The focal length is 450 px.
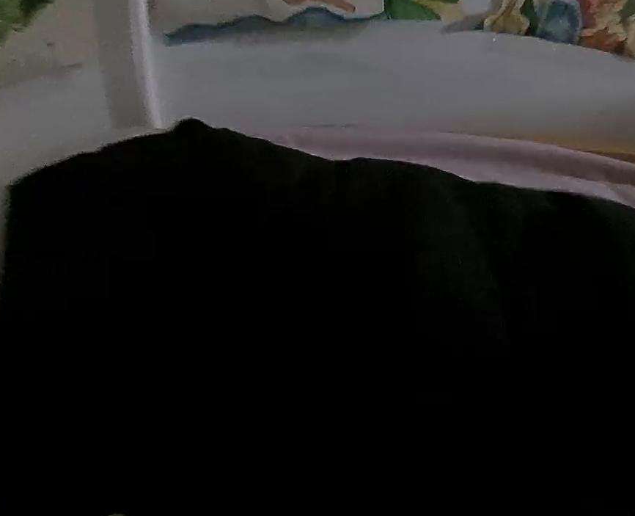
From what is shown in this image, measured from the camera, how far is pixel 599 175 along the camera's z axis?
325mm

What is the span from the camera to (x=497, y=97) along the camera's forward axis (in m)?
0.391

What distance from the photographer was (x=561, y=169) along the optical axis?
32.5 cm

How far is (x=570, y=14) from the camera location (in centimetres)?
34.2

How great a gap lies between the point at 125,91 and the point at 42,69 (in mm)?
98

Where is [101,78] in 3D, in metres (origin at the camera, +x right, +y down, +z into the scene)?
(-0.209, -0.173, 0.369)

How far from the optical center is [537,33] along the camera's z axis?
1.169 feet

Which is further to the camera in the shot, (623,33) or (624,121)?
(624,121)

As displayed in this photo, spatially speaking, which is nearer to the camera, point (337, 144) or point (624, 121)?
point (337, 144)

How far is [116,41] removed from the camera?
0.351 metres

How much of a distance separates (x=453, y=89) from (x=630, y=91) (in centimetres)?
20.6

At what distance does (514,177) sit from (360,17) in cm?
18.8

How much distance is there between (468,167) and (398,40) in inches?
5.58

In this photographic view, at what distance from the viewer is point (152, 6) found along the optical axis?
0.337m

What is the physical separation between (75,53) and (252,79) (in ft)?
0.590

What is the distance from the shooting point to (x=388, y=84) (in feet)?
1.267

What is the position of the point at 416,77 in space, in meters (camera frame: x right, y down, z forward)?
(0.085, -0.167, 0.382)

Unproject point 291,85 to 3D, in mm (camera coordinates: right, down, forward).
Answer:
(-27, -156, 386)

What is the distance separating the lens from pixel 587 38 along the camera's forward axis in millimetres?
353

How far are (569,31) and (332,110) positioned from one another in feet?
0.812
